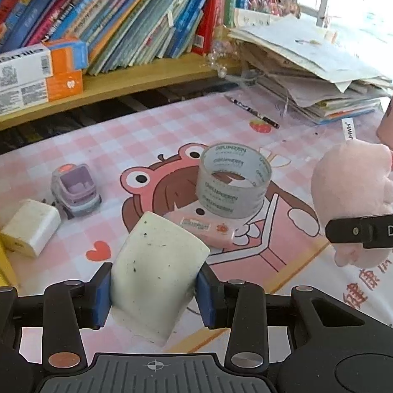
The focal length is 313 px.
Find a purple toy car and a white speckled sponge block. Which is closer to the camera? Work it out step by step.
Purple toy car: at (75, 190), depth: about 32.1 cm
White speckled sponge block: at (158, 273), depth: about 13.3 cm
Compare the depths: 13.3 < 32.1
Answer: white speckled sponge block
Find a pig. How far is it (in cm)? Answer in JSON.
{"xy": [352, 197], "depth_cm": 20.8}
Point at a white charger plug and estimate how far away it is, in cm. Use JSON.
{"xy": [31, 227], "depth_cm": 28.3}
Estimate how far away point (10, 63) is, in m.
0.363
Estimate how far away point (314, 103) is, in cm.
49.5
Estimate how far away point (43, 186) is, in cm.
36.3
